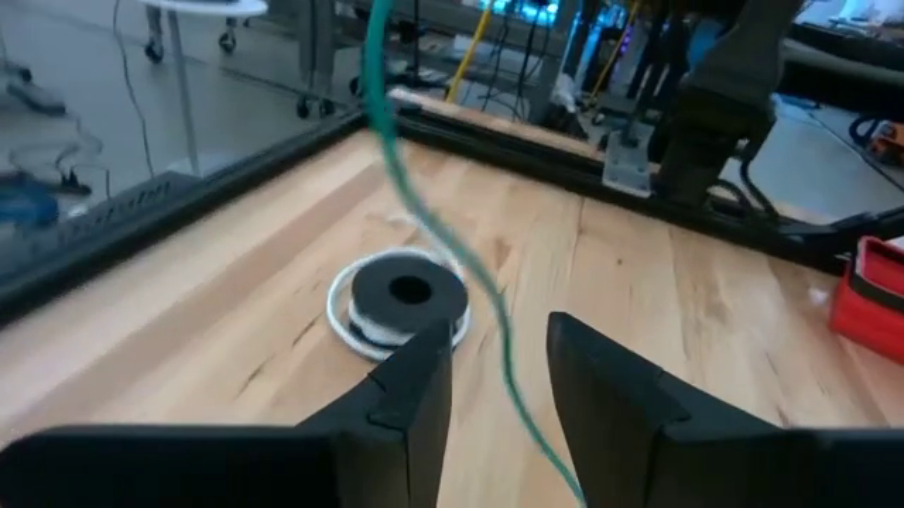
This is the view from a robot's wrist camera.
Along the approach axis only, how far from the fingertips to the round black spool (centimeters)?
Around 15.4cm forward.
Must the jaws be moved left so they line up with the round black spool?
Yes
